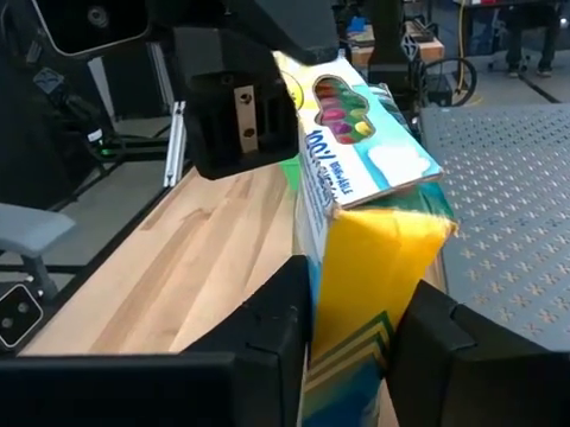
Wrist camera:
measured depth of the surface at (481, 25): 345.2 centimeters
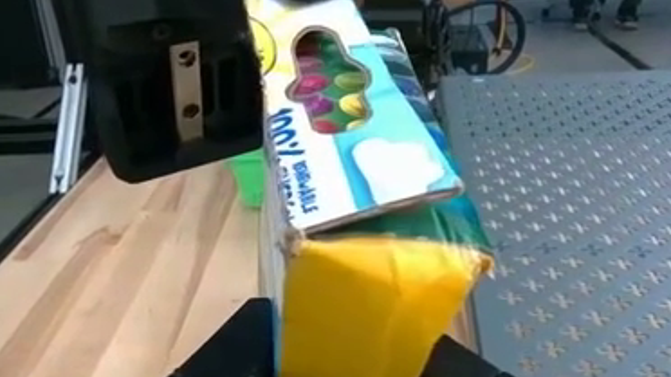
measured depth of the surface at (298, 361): 7.4 centimeters
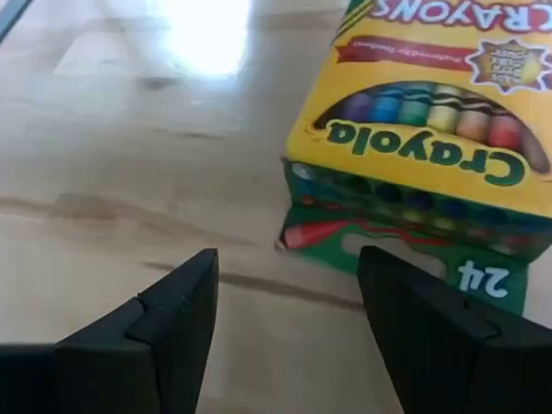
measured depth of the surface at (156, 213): 13.9 centimeters
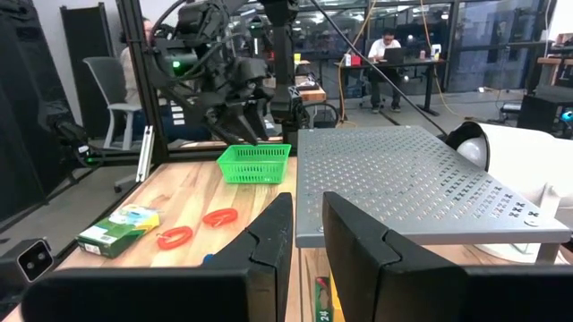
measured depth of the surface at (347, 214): 8.6 centimeters
